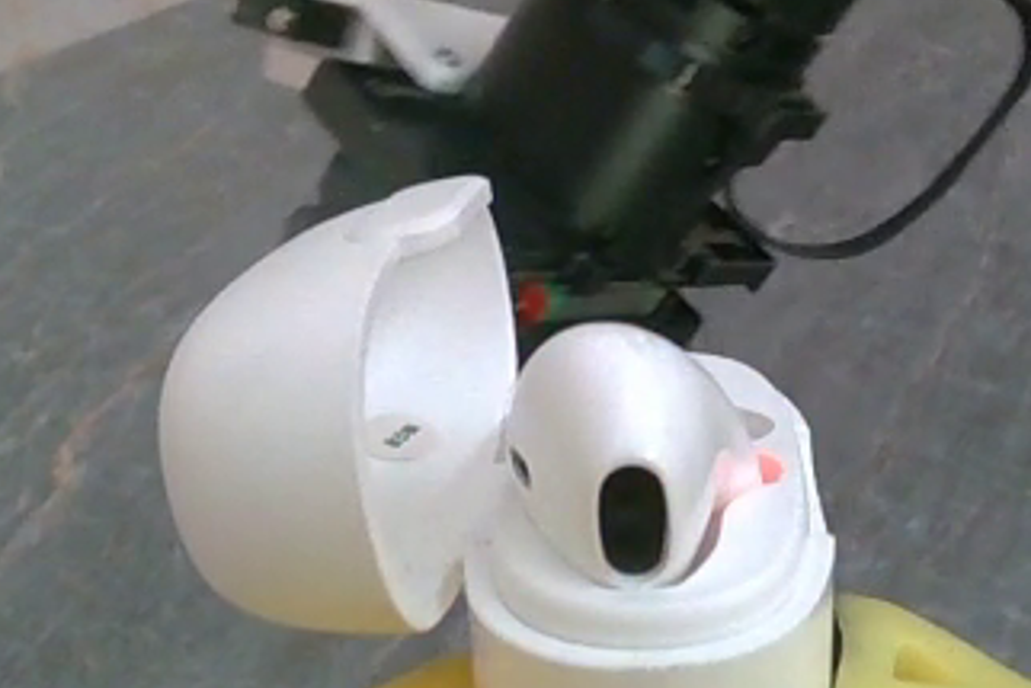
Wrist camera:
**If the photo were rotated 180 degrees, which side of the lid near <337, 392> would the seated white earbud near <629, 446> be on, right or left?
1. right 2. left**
2

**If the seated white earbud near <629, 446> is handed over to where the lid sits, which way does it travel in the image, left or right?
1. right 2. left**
2

